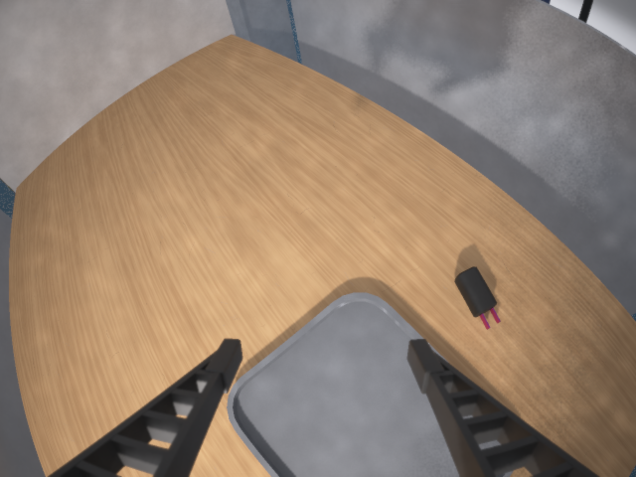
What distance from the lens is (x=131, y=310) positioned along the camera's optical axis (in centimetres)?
31.0

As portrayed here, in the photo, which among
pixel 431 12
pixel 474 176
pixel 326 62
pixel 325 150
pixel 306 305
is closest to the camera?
pixel 306 305

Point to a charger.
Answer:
(476, 294)

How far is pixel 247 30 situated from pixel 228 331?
3.328 ft

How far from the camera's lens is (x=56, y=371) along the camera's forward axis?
0.908 feet

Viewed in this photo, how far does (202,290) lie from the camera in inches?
12.29

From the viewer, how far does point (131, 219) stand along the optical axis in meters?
0.381

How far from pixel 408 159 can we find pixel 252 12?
88.3 cm

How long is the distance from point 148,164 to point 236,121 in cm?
15.9

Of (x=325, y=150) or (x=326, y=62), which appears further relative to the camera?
(x=326, y=62)

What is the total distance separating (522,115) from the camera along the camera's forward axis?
423 millimetres

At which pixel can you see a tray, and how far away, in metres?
(342,400), 0.239 metres

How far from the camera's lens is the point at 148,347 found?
28.6 cm

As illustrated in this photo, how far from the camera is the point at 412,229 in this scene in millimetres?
317

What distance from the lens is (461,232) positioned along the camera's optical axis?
0.307 metres

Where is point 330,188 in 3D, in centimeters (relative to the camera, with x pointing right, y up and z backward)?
(1.5, 5.9, -35.8)

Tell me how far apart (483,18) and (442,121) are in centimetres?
26.7

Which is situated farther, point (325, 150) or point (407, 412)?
point (325, 150)

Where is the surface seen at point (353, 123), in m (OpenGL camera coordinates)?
(0.049, 0.163, -0.412)
